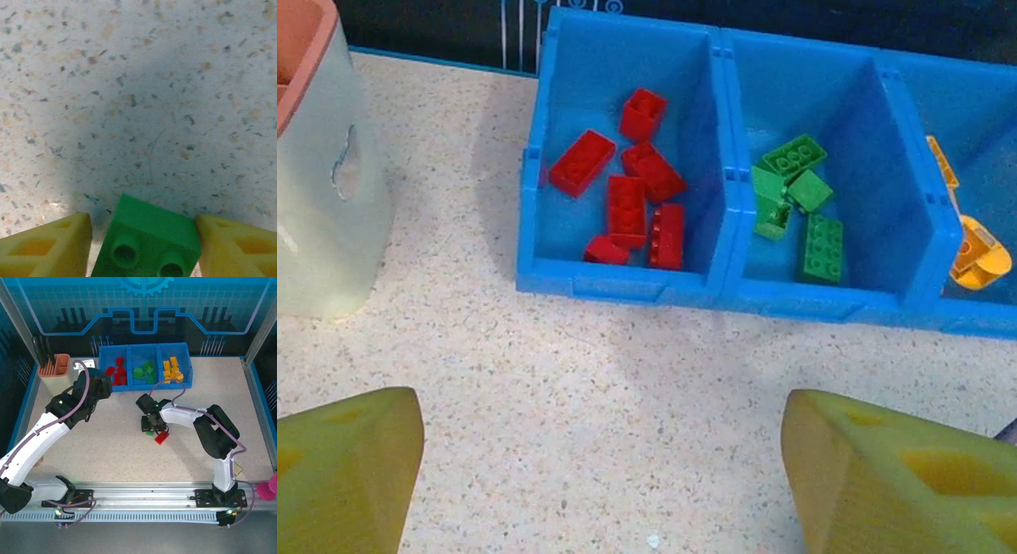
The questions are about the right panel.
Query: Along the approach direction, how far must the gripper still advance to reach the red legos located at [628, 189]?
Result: about 37.5 centimetres
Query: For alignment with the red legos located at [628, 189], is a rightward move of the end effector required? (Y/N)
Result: Y
